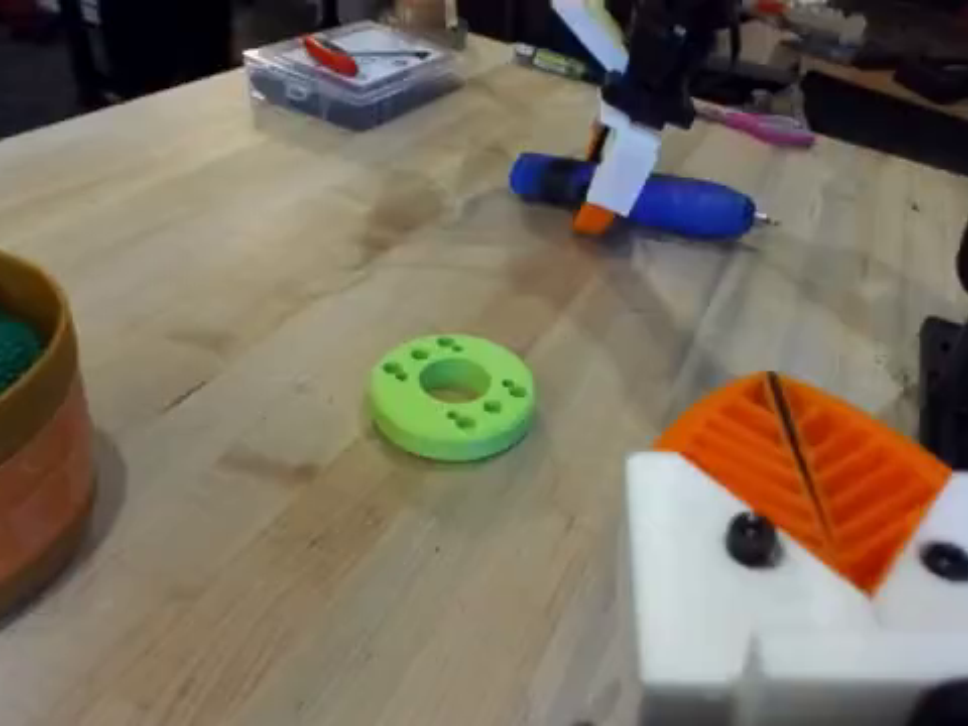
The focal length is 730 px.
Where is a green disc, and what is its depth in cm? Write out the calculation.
Position in the image: (450, 386)
Opposite edges: (370, 398), (533, 398)
Size in the image = 533 − 370 = 163 px
Actual size ≈ 8.6 cm
Distance from the camera = focal length × actual size / size in the image = 730 × 8.6 / 163 = 38.5 cm
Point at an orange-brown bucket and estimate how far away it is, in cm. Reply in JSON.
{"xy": [21, 442], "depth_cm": 24.6}
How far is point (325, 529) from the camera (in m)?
0.34
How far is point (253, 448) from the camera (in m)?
0.36
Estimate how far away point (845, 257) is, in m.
0.65
